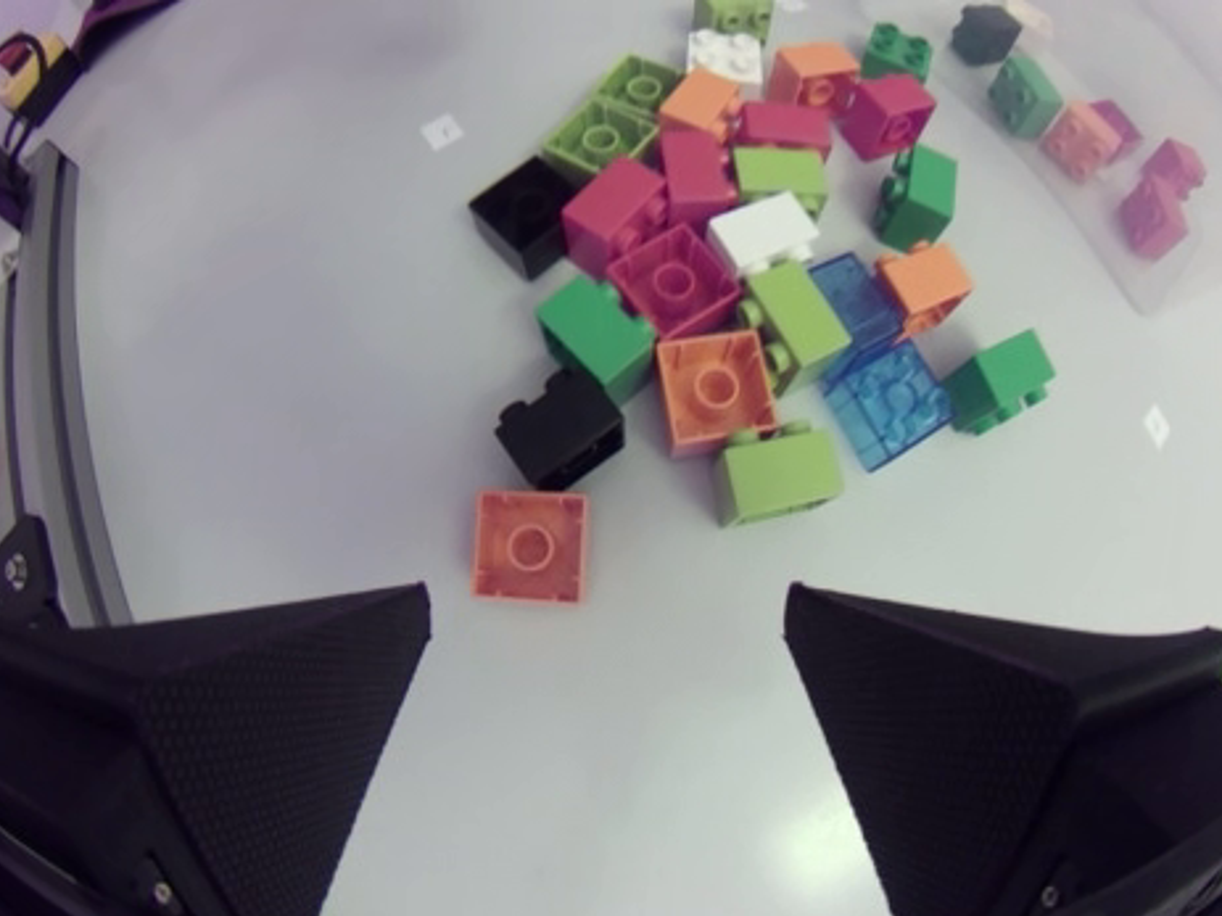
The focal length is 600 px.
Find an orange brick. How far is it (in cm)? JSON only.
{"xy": [531, 545], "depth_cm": 17.1}
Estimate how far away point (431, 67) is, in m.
0.24
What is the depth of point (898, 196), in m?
0.19
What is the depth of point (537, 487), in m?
0.16
